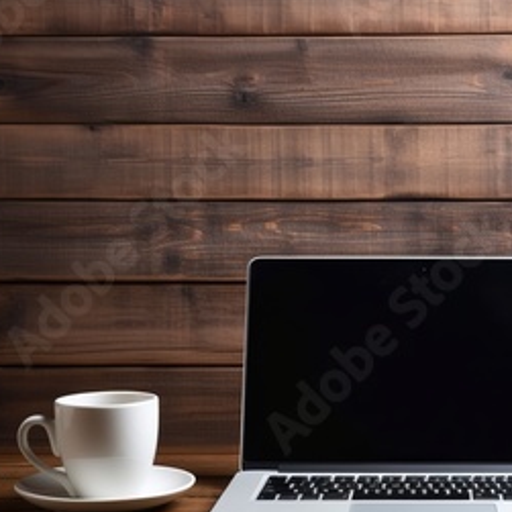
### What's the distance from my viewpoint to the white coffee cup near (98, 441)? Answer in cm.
about 136.3 cm

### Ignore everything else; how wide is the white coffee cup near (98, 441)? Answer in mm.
about 110 mm

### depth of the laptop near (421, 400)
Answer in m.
about 1.483 m

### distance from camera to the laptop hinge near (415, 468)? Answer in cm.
about 146.2 cm

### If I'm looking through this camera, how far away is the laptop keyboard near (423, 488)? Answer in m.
about 1.408 m

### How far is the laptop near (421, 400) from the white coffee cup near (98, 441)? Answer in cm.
about 28.3 cm

